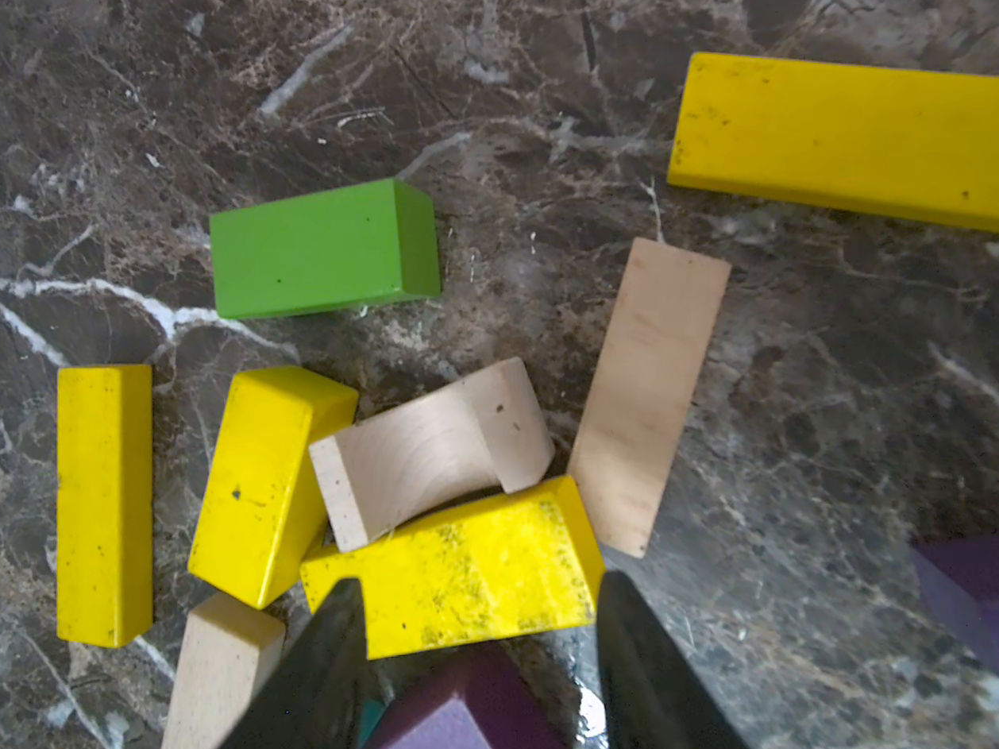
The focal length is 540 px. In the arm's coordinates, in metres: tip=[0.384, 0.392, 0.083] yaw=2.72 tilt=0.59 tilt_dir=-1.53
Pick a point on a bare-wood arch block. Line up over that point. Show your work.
Bare-wood arch block: pixel (432, 453)
Spot straight below the gripper: (529, 526)
Gap right in the image ≈ -0.033 m
Gap up in the image ≈ 0.012 m
Image right, in the arm's axes = (cos(yaw), sin(yaw)) = (cos(2.72), sin(2.72)) = (-0.912, 0.409)
Image up, in the arm's axes = (-sin(yaw), cos(yaw)) = (-0.409, -0.912)
Move = gap right * image right + gap up * image up = -0.033 * (-0.912, 0.409) + 0.012 * (-0.409, -0.912) = (0.025, -0.024) m
Goal = tip + move = (0.384, 0.392) + (0.025, -0.024) = (0.409, 0.368) m
Length of the move = sqrt(0.025^2 + (-0.024)^2) = 0.035 m
Lined up to begin with (within 0.02 m)? 0.035 >= 0.02, so no
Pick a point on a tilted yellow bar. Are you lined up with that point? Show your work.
Tilted yellow bar: pixel (455, 570)
Spot straight below the gripper: (529, 526)
Gap right in the image ≈ -0.022 m
Gap up in the image ≈ -0.015 m
Image right, in the arm's axes = (cos(yaw), sin(yaw)) = (cos(2.72), sin(2.72)) = (-0.912, 0.409)
Image up, in the arm's axes = (-sin(yaw), cos(yaw)) = (-0.409, -0.912)
Move = gap right * image right + gap up * image up = -0.022 * (-0.912, 0.409) + (-0.015) * (-0.409, -0.912) = (0.026, 0.005) m
Goal = tip + move = (0.384, 0.392) + (0.026, 0.005) = (0.410, 0.397) m
Length of the move = sqrt(0.026^2 + 0.005^2) = 0.026 m
Lined up (within 0.02 m)? 0.026 >= 0.02, so no
